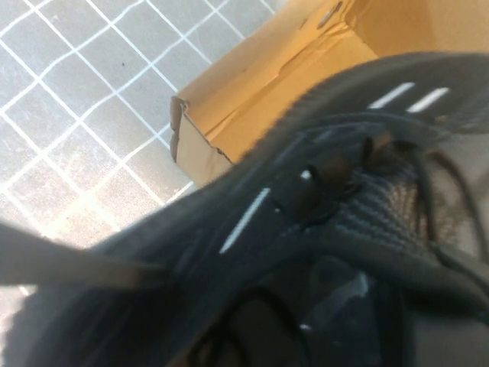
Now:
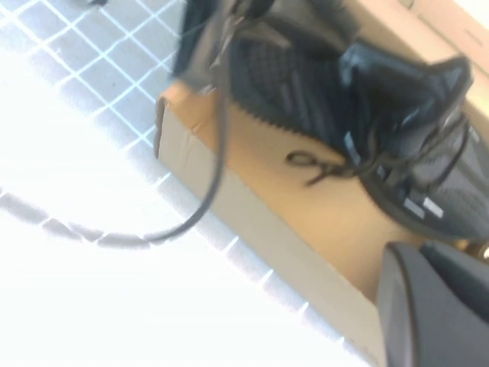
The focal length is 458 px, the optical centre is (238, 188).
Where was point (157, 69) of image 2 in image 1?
[178, 46]
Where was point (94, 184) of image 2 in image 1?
[95, 196]
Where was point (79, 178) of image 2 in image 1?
[76, 187]
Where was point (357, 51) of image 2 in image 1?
moved
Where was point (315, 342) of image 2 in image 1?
out of view
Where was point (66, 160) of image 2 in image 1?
[62, 163]
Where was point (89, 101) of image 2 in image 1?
[92, 87]
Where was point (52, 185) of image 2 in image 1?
[43, 196]
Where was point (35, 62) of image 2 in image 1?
[25, 34]
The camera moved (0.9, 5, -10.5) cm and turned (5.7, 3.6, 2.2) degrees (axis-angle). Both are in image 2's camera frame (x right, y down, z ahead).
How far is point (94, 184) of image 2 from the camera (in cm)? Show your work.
Match in image 1: (95, 196)
Lens distortion: small
Corrected for the turn = (95, 196) rotated by (-5.7, -3.6, -2.2) degrees = (63, 249)
Parallax in y = 249 - 184 = 65 px
Pixels from centre = 249 - 188 = 61 px
Depth = (focal length * move down - pixels from centre * move ahead) / parallax = (458 * 5 - 61 * (-10.5)) / 65 = (2290 - (-640.5)) / 65 = 2930.5 / 65 = 45.1 cm
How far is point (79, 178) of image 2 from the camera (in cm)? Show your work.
Match in image 1: (76, 187)
Lens distortion: small
Corrected for the turn = (76, 187) rotated by (-5.7, -3.6, -2.2) degrees = (43, 240)
Parallax in y = 240 - 178 = 62 px
Pixels from centre = 240 - 188 = 52 px
Depth = (focal length * move down - pixels from centre * move ahead) / parallax = (458 * 5 - 52 * (-10.5)) / 62 = (2290 - (-546)) / 62 = 2836 / 62 = 45.7 cm
